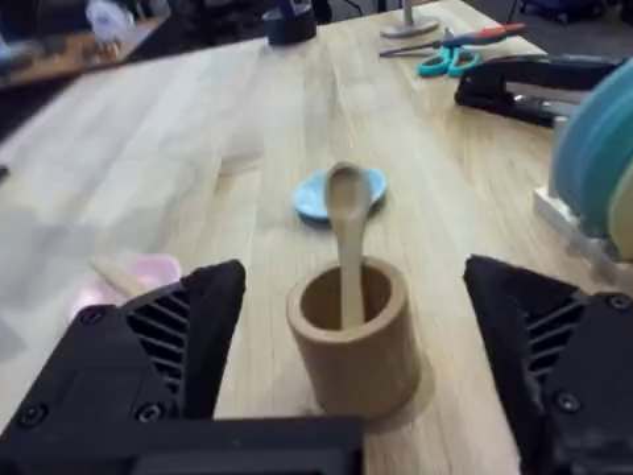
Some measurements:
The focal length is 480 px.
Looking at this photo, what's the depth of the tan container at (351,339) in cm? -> About 20.2 cm.
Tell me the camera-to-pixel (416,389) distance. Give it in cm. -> About 23.9 cm.
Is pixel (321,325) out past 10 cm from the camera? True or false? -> True.
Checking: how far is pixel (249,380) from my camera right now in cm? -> About 27.4 cm.
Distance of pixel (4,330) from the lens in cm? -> About 37.5 cm.
